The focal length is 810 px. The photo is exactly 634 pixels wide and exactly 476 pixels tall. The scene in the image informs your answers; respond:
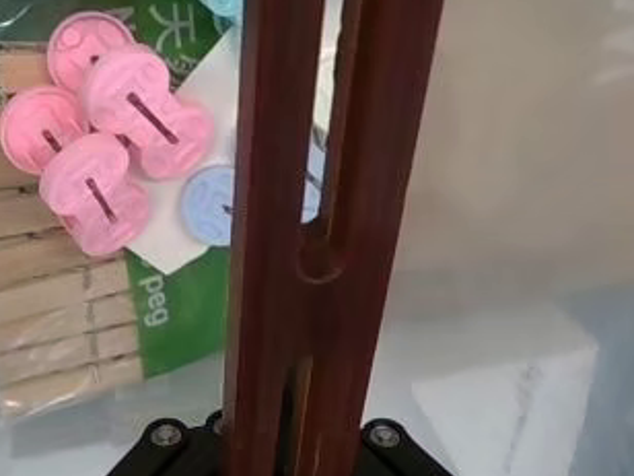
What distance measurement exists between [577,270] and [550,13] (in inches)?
6.24

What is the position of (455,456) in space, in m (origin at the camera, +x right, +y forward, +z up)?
(0.076, 0.460, -0.122)

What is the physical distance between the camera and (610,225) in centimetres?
46.5

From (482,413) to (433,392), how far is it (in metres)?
0.037

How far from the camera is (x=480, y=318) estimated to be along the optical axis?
45.9 centimetres

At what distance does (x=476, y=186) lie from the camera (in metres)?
0.416

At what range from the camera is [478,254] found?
1.445 ft

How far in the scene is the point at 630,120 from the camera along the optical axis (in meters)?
0.430

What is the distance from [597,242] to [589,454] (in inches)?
5.30

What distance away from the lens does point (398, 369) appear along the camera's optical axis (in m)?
0.435

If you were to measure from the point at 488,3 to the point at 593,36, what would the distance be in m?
0.061

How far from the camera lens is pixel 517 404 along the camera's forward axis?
1.521 ft

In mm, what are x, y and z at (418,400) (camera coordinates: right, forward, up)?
(53, 437, -86)

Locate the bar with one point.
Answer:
(350, 64)

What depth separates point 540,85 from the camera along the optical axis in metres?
0.397
